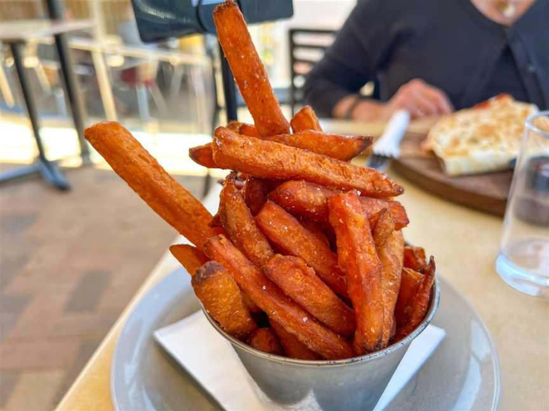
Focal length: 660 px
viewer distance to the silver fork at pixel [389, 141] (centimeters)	76.5
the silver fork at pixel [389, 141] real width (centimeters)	2.5
